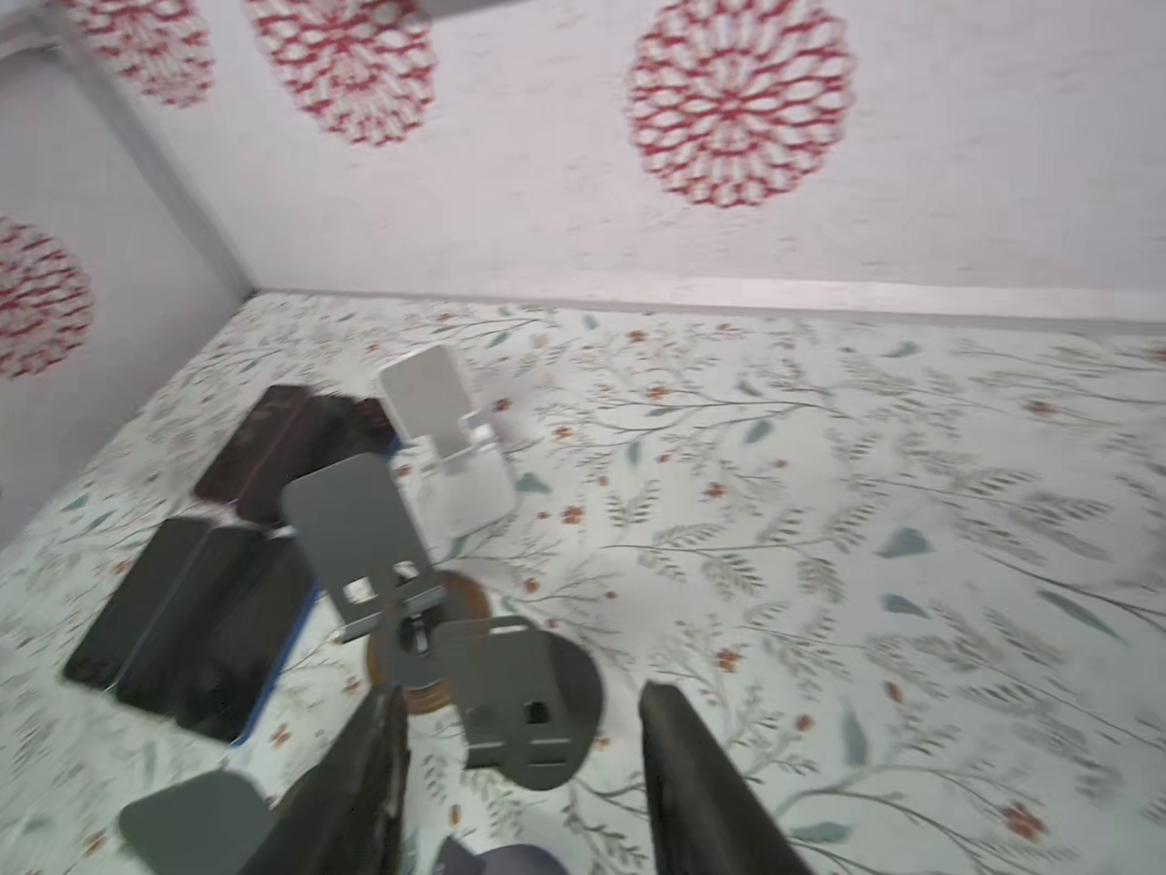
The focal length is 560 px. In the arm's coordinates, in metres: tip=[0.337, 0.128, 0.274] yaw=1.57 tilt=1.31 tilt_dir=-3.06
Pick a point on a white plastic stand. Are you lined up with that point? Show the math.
White plastic stand: pixel (466, 489)
Spot straight below the gripper: below the picture
Gap right in the picture: about -0.120 m
Gap up in the picture: about 0.260 m
Picture right, in the arm's axes = (cos(yaw), sin(yaw)) = (cos(1.57), sin(1.57)) = (0.001, 1.000)
Picture up, in the arm's axes = (-sin(yaw), cos(yaw)) = (-1.000, 0.001)
Move = gap right * picture right + gap up * picture up = -0.120 * (0.001, 1.000) + 0.260 * (-1.000, 0.001) = (-0.260, -0.120) m
New position = tip + move = (0.337, 0.128) + (-0.260, -0.120) = (0.077, 0.008) m
Distance to move = sqrt((-0.260)^2 + (-0.120)^2) = 0.286 m
Lined up (within 0.02 m)? 0.286 >= 0.02, so no
